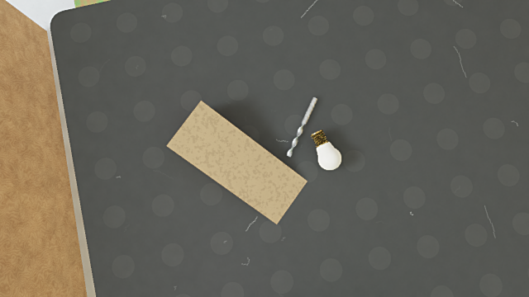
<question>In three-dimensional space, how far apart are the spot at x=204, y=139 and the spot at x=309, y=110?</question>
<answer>9 centimeters.</answer>
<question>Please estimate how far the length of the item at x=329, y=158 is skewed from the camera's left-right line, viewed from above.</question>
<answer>64 deg.</answer>
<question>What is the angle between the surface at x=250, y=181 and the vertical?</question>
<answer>74 deg.</answer>
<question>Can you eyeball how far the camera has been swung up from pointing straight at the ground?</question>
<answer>7 deg.</answer>
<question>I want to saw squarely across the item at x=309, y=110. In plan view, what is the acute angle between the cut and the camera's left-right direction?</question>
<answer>25 deg.</answer>
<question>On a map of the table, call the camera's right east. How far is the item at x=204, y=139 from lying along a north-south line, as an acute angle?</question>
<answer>54 deg.</answer>
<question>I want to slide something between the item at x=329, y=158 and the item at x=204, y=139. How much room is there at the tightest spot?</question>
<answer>2 centimeters.</answer>
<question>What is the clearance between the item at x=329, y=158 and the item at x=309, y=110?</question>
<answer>1 centimeter.</answer>
